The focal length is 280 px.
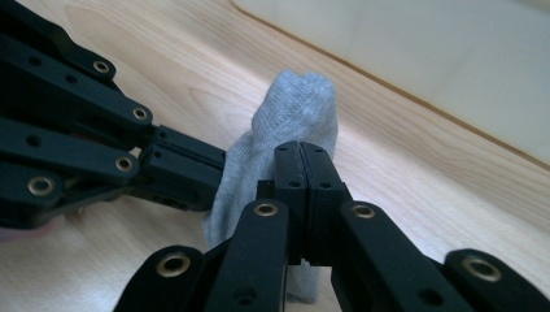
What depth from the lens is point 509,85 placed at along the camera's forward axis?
0.13 metres

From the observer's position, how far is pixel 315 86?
9.3 cm

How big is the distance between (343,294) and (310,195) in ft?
0.08

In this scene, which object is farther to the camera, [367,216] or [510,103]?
[510,103]

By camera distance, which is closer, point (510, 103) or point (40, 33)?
point (40, 33)

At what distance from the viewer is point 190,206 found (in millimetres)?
119

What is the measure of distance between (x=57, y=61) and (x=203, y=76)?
0.300ft

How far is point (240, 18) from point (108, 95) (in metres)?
0.14

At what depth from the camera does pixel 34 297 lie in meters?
0.12

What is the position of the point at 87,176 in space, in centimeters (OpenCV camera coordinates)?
(-5.7, 0.6, 8.5)

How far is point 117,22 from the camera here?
20.1 cm

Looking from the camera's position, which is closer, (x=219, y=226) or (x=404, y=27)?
(x=219, y=226)

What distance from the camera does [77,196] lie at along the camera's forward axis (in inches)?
3.37

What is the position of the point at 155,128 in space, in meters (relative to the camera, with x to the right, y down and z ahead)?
(-0.048, -0.011, 0.113)

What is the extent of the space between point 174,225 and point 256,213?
0.08 metres

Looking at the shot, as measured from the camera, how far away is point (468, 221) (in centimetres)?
14.0

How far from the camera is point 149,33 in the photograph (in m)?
0.20

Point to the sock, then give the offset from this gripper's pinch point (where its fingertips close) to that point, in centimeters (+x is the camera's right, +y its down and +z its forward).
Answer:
[298, 100], offset (-0.1, -2.5, -2.0)
